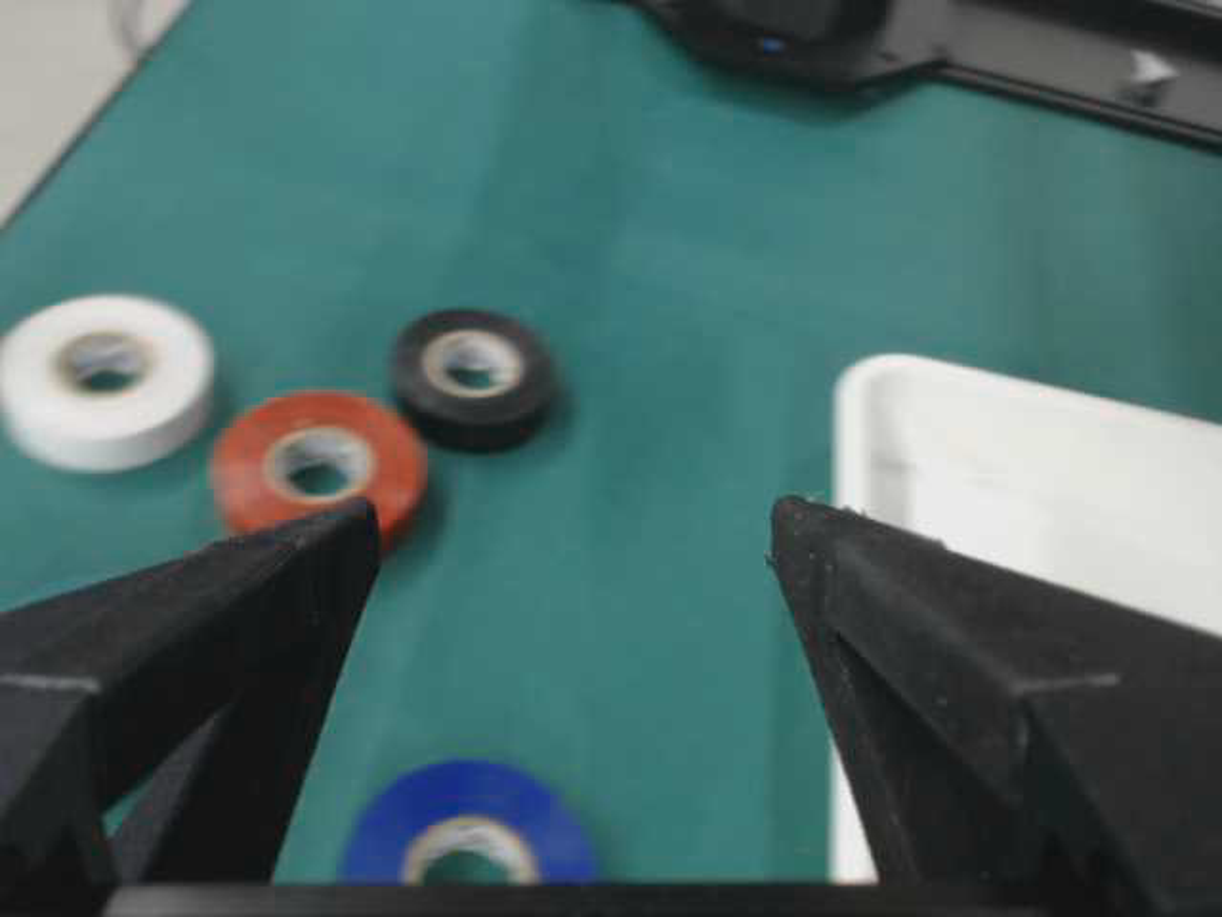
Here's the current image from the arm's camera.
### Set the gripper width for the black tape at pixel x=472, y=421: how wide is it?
Around 0.063 m

